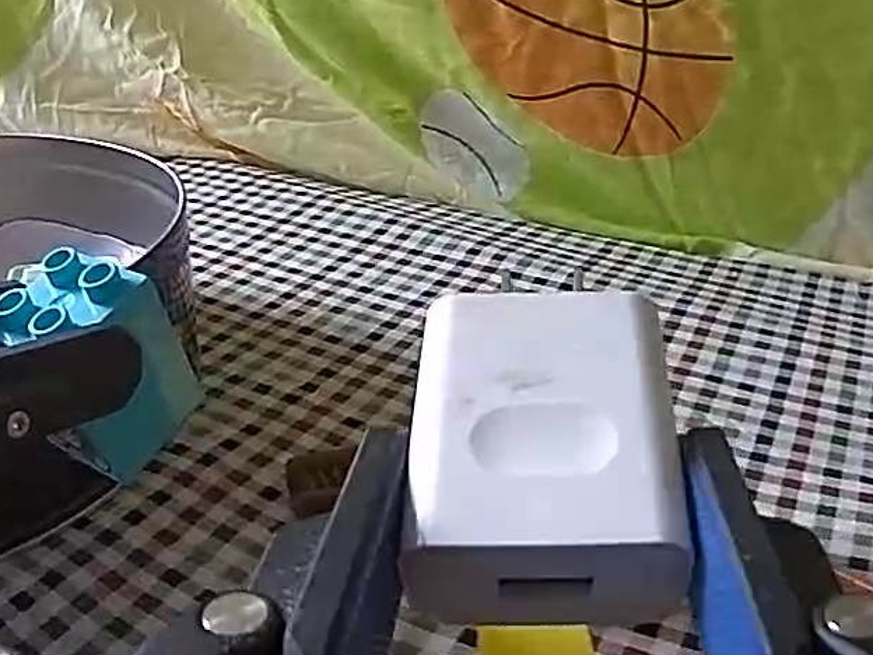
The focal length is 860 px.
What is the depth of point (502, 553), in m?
0.098
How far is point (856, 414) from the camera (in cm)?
32.5
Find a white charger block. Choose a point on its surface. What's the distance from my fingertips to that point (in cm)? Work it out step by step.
Where the fingertips would meet: pixel (546, 465), depth ≈ 12.9 cm
White charger block: pixel (547, 480), depth ≈ 10.6 cm
Ahead = object depth − fingertip depth = 10.6 − 12.9 = -2.3 cm
Right of the fingertips ≈ 0.0 cm
Down from the fingertips ≈ -0.5 cm
Distance = √(ahead² + right² + down²) = √((-2.3)² + 0.0² + (-0.5)²) = 2.4 cm
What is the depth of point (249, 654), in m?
0.069
